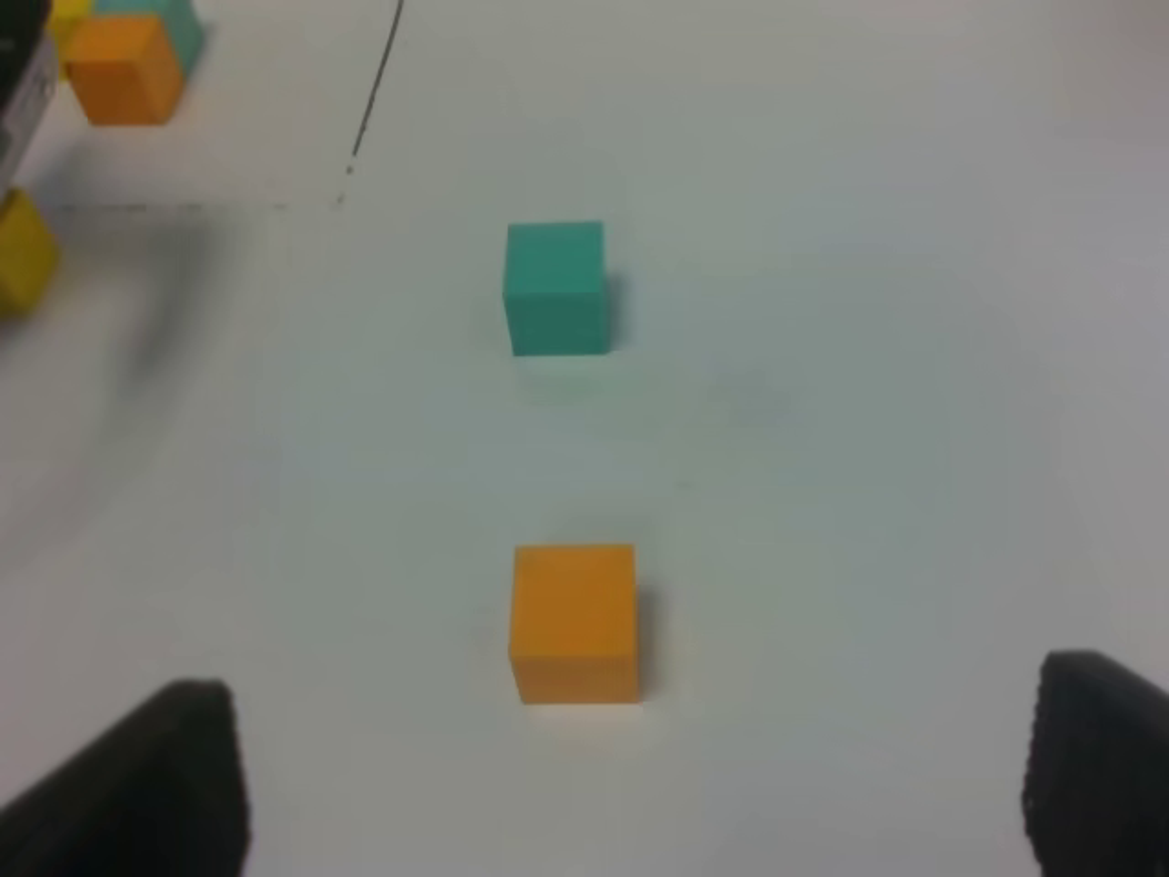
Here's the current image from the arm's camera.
1. Looking at this photo, is the orange cube at (576, 623) or the template at (126, 75) farther from where the picture was taken?
template
2. is the orange cube at (576, 623) thinner than 0.9 inches across
(yes/no)
no
